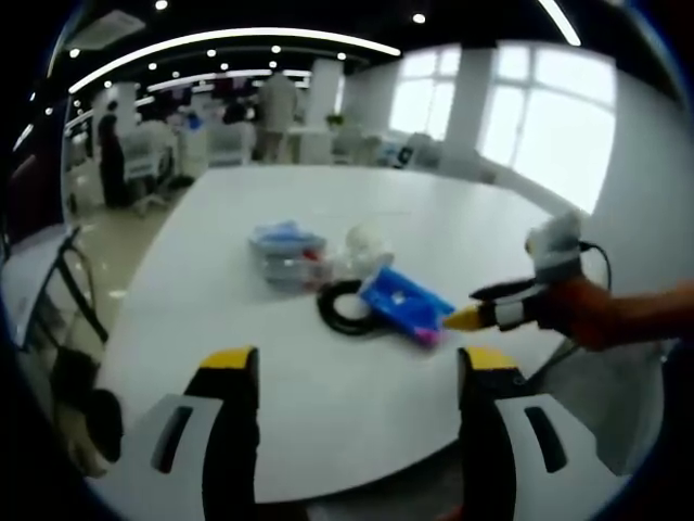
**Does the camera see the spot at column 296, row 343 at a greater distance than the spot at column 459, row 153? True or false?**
false

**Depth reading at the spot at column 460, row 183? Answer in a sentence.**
The camera is separated from the spot at column 460, row 183 by 136 centimetres.

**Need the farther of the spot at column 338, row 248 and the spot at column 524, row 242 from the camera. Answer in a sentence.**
In this photo, of the spot at column 338, row 248 and the spot at column 524, row 242, the more distant one is the spot at column 524, row 242.

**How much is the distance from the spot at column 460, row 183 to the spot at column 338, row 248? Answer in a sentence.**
The distance separating the spot at column 460, row 183 and the spot at column 338, row 248 is roughly 122 centimetres.

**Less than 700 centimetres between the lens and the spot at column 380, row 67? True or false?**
true

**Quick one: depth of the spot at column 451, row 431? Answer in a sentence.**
Seen from the camera, the spot at column 451, row 431 lies at a depth of 19 centimetres.

